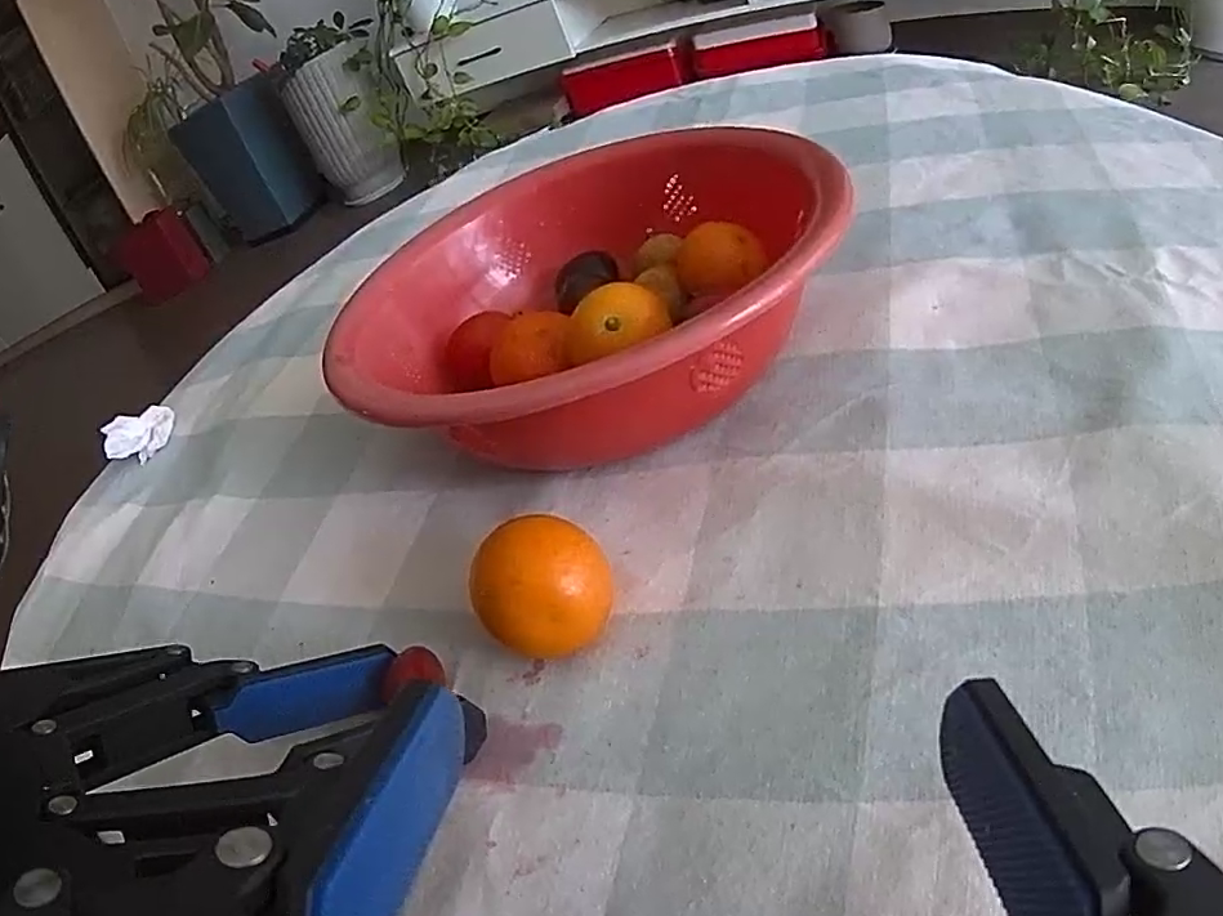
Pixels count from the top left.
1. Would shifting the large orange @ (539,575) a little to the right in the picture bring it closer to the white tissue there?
No.
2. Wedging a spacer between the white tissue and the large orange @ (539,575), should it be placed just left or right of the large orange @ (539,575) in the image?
Left.
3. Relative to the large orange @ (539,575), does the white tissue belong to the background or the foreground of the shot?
The background.
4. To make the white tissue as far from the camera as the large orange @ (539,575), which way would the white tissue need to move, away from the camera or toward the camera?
Toward the camera.
